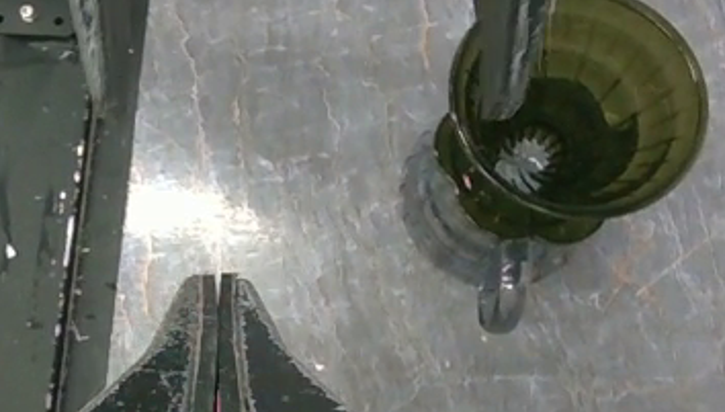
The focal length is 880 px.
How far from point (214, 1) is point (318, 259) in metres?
0.186

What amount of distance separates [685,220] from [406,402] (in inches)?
7.80

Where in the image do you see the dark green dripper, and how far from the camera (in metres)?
[635,93], 0.415 metres

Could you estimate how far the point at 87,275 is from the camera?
524 mm

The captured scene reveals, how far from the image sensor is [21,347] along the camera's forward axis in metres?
0.506

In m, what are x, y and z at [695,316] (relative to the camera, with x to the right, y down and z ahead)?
(0.188, 0.063, 0.540)

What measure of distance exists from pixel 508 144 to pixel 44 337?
28.9 cm

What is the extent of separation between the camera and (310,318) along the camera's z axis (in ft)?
1.721

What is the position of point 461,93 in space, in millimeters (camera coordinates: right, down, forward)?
(41, -48, 389)

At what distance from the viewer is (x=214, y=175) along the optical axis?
1.782 feet

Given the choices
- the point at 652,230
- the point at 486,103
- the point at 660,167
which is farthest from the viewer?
the point at 652,230

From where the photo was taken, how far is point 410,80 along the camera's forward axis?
56.7 cm

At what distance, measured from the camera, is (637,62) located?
40.9 centimetres

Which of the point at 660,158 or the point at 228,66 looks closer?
the point at 660,158

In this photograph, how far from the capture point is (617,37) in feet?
1.345

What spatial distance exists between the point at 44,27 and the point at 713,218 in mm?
429

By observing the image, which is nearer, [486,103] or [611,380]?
[486,103]

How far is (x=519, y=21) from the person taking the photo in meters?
0.178
